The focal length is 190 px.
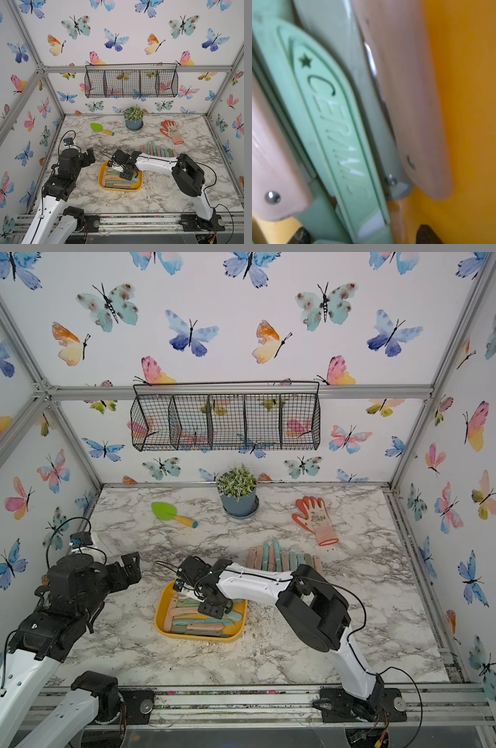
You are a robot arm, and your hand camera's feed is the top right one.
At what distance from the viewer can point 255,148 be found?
0.199 feet

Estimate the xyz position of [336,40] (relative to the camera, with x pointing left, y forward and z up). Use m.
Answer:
(0.013, 0.064, 0.025)

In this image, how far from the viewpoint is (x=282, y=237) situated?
8.8 centimetres

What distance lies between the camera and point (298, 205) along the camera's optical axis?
68 millimetres

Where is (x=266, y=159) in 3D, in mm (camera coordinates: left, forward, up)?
(36, 62, -12)

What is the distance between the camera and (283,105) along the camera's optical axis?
0.223ft

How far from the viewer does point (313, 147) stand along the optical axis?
0.070 meters

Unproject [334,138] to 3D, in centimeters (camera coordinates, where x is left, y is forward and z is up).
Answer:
(1.4, 6.9, -0.6)

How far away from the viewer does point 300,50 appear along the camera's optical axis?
0.197ft

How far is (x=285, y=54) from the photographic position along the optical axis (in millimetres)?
60

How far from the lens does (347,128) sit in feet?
0.225

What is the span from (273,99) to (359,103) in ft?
0.101

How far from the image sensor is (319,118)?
67mm

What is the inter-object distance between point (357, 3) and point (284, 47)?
0.084 feet

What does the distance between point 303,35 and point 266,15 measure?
0.013 metres
